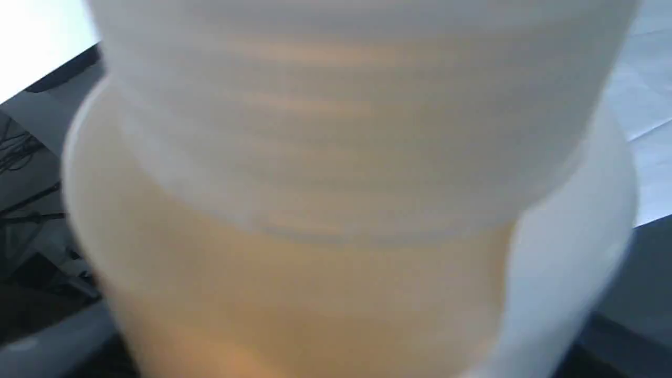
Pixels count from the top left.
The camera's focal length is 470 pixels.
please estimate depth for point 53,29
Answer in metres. About 0.374 metres
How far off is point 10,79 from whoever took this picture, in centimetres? About 37.4 centimetres
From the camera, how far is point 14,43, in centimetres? About 34.8 centimetres
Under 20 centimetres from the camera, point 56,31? Nope
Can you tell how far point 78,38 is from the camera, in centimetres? About 41.0 centimetres
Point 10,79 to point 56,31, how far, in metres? About 0.052 metres
